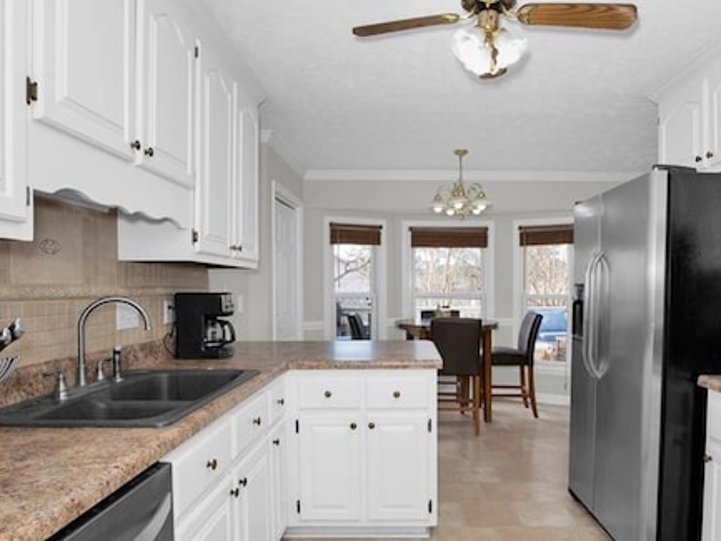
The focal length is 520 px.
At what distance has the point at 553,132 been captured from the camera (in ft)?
12.4

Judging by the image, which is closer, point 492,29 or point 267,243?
point 492,29

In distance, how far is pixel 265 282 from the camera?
387 cm

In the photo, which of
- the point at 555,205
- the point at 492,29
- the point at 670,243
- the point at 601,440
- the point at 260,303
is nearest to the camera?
the point at 492,29

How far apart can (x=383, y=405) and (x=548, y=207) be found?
3.50 metres

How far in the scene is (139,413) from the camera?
1699 mm

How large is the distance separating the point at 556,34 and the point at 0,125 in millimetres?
2125

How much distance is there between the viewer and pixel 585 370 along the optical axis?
2.62 meters

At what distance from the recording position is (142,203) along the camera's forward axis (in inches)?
69.7

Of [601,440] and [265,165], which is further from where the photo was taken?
[265,165]

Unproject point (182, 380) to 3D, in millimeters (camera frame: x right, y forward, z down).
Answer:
(-713, 2158, 448)

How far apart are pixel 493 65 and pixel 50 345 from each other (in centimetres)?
172

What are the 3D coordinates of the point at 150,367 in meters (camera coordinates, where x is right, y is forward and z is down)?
(-0.90, 2.33, 0.42)

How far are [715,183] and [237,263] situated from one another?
2.18 meters

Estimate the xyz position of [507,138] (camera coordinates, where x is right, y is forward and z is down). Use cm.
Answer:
(113, 395, -100)

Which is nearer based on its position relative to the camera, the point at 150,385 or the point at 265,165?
the point at 150,385

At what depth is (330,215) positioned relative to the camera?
5.36 m

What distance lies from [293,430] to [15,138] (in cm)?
164

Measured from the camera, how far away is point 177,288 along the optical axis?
277 cm

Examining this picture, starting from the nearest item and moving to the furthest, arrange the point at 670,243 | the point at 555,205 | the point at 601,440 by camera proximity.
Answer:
the point at 670,243
the point at 601,440
the point at 555,205

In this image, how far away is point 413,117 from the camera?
3508mm

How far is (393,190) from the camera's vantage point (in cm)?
524

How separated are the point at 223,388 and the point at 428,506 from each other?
1245 millimetres
